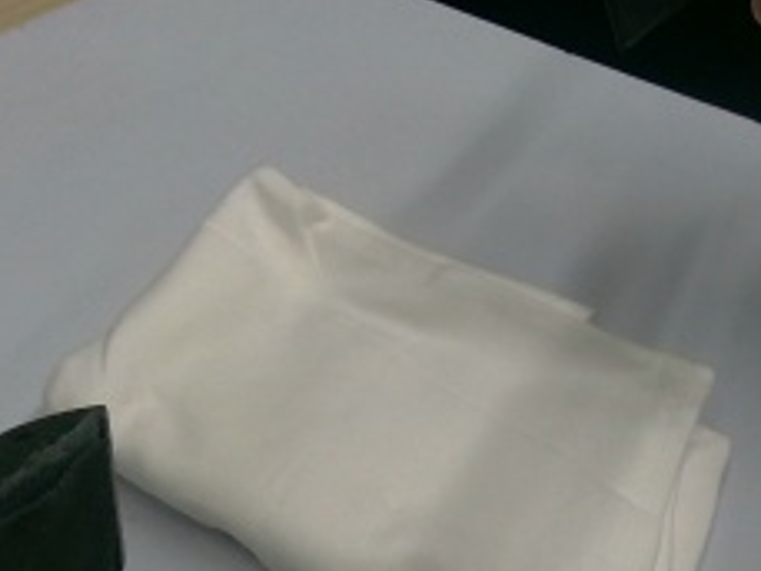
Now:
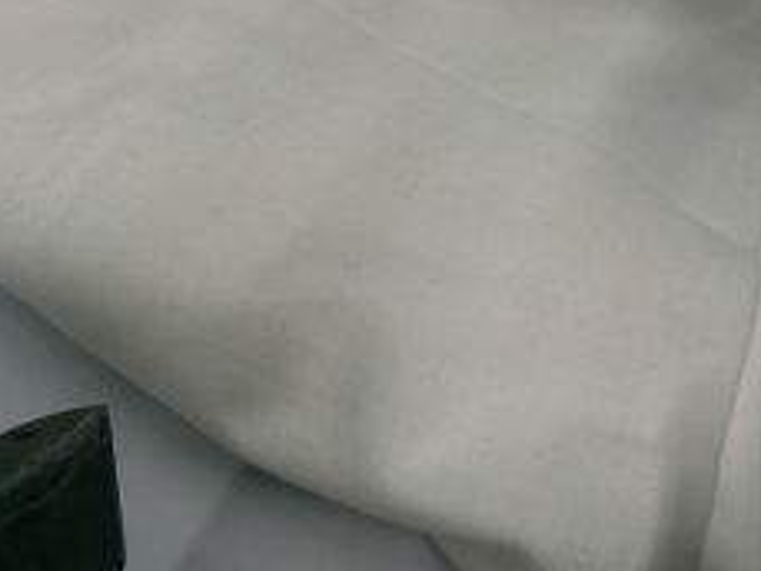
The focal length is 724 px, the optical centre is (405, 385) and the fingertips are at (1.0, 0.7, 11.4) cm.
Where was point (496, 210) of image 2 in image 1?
[506, 496]
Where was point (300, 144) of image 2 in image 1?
[397, 458]
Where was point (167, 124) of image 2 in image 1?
[327, 449]
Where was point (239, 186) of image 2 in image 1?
[366, 486]
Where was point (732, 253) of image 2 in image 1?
[644, 519]
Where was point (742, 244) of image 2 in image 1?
[651, 512]
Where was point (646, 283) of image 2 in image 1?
[591, 541]
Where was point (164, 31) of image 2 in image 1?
[322, 388]
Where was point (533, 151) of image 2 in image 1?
[528, 458]
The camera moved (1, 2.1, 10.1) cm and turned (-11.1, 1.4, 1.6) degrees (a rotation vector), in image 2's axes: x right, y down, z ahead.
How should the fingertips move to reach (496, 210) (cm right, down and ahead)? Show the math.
In image 1: (506, 496)
Lens distortion: small
With the camera's turn undone = (506, 496) rotated by (11.1, -1.4, -1.6) degrees = (488, 352)
Parallax in y = 352 - 210 = 142 px
Pixels from centre = 352 - 385 = -33 px
Depth = (focal length · move down - pixels from centre · move ahead) / parallax = (724 · 2.1 - (-33) · 10.1) / 142 = (1520.4 - (-333.3)) / 142 = 1853.7 / 142 = 13.1 cm
Right of the camera = (x - centre x) · depth / focal length = (496 - 405) · 13.1 / 724 = 1.6 cm
Down from the camera = (y - centre y) · depth / focal length = (210 - 385) · 13.1 / 724 = -3.2 cm
From the fingertips = (right, down, depth) - fingertips = (1.6, -3.2, 13.1) - (1.0, 0.7, 11.4) = (0.6, -3.9, 1.7) cm
Between the fingers? no
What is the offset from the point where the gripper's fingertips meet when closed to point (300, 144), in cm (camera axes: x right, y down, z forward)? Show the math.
In image 1: (397, 458)
Lens distortion: small
With the camera's turn undone = (397, 458) rotated by (11.1, -1.4, -1.6) degrees = (379, 318)
Parallax in y = 318 - 144 = 174 px
Pixels from centre = 318 - 385 = -67 px
Depth = (focal length · move down - pixels from centre · move ahead) / parallax = (724 · 2.1 - (-67) · 10.1) / 174 = (1520.4 - (-676.7)) / 174 = 2197.1 / 174 = 12.6 cm
Right of the camera = (x - centre x) · depth / focal length = (300 - 405) · 12.6 / 724 = -1.8 cm
Down from the camera = (y - centre y) · depth / focal length = (144 - 385) · 12.6 / 724 = -4.2 cm
From the fingertips = (right, down, depth) - fingertips = (-1.8, -4.2, 12.6) - (1.0, 0.7, 11.4) = (-2.8, -4.9, 1.2) cm
Between the fingers? no
